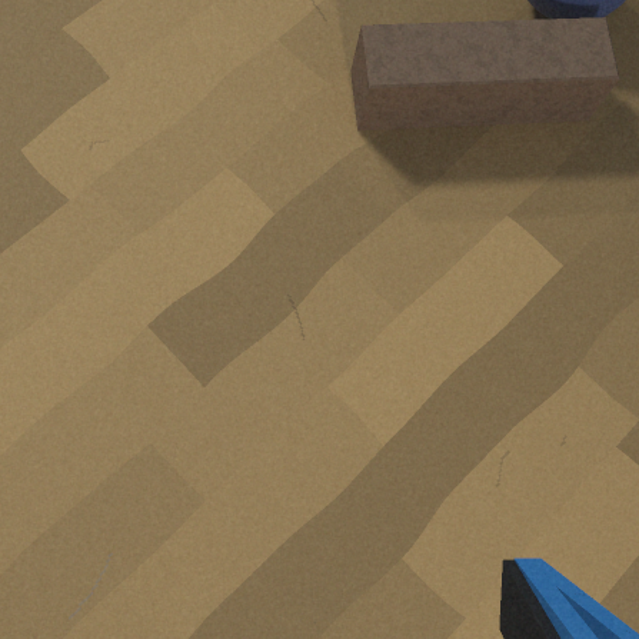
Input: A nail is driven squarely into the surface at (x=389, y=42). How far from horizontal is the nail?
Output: 90 degrees
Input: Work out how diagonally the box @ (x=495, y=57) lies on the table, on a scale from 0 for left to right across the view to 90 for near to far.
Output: 5 degrees
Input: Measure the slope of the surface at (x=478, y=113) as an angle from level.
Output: 90 degrees
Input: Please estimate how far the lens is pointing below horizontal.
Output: 73 degrees
